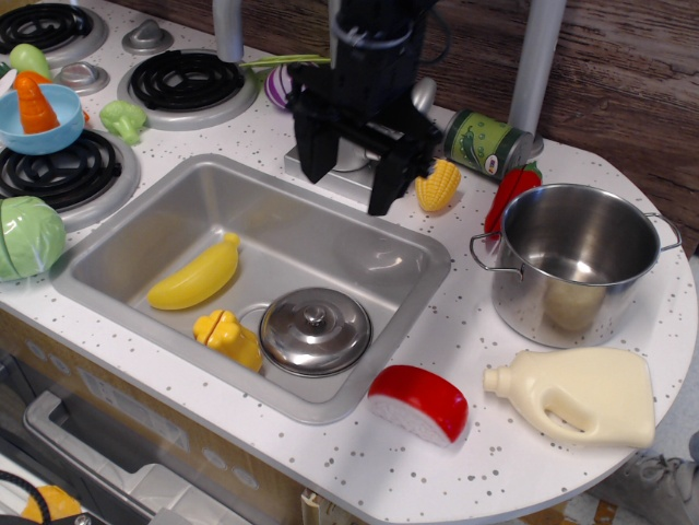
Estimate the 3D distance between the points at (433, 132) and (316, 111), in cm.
7.5
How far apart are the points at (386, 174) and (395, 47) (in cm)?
7.3
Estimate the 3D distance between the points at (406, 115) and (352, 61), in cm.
4.3
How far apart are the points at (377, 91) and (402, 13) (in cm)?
4.1
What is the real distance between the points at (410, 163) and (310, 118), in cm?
6.4
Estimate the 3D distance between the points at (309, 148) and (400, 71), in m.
0.073
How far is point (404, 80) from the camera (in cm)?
36.8
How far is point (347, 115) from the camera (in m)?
0.363
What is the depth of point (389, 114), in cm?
36.2
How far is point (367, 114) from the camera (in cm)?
35.8
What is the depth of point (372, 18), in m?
0.319
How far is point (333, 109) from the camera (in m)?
0.391
